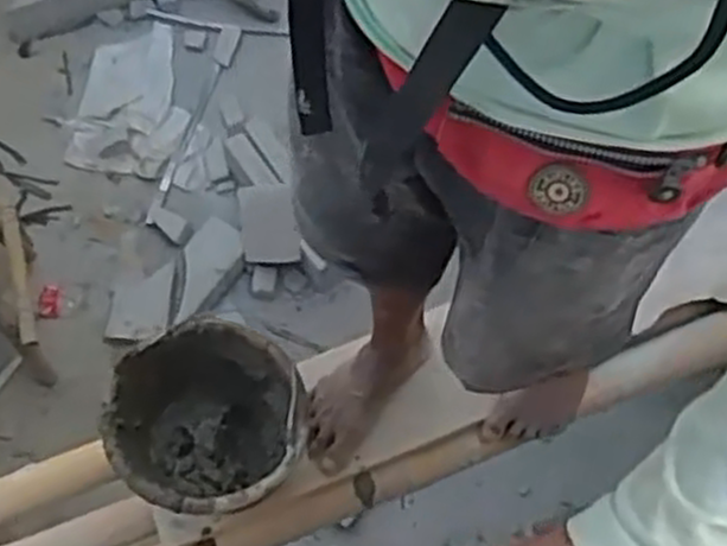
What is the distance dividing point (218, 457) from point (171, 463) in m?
0.062

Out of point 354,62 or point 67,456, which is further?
point 67,456

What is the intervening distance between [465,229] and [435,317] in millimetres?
486

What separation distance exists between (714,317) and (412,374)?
17.40 inches

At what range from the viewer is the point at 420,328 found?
1243mm

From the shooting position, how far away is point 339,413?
4.052ft

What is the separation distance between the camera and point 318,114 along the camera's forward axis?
0.700 m

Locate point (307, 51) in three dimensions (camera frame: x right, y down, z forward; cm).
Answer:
(-3.9, -15.3, 64.7)

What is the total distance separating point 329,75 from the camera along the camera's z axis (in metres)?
0.673

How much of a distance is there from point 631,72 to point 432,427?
0.847 meters

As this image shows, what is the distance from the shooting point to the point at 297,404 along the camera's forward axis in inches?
43.20

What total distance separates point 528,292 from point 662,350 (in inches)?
26.43

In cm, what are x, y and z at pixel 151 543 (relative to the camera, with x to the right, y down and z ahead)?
(-28.1, 35.7, 121.3)

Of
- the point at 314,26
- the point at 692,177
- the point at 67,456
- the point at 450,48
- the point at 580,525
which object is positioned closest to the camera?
the point at 580,525

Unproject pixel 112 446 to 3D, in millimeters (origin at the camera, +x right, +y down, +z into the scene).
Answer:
(-299, 207, 1091)

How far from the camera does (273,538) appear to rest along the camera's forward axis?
48.12 inches

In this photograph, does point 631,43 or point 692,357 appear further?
point 692,357

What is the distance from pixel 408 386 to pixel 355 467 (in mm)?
130

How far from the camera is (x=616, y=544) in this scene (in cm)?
36.3

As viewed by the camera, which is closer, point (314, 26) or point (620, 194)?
point (620, 194)

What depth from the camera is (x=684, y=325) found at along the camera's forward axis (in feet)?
4.344

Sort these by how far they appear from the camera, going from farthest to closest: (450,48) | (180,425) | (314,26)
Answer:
(180,425) > (314,26) > (450,48)

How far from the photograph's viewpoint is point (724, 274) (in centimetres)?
133.9
